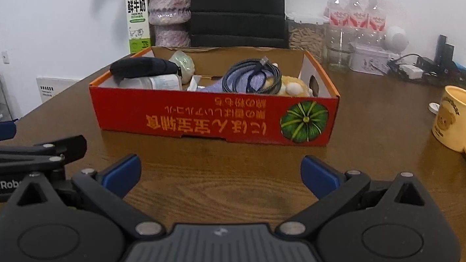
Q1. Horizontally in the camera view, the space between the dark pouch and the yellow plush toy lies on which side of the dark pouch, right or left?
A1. Right

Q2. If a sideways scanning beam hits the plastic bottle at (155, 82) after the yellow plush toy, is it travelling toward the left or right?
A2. Left

